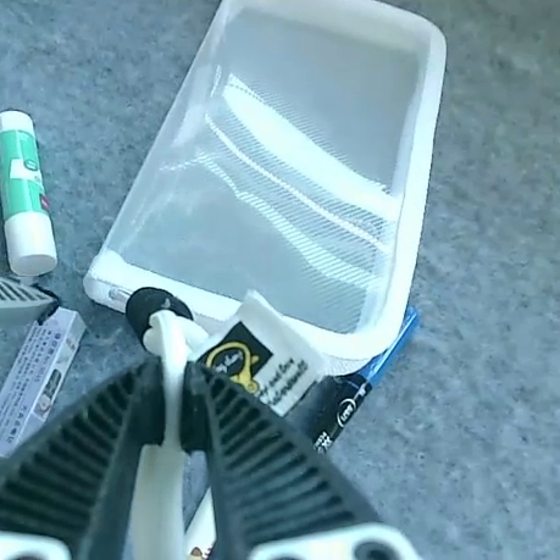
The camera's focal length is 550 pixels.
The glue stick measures 1.9 cm across.
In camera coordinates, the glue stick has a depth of 24.5 cm.
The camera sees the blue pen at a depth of 22.5 cm.
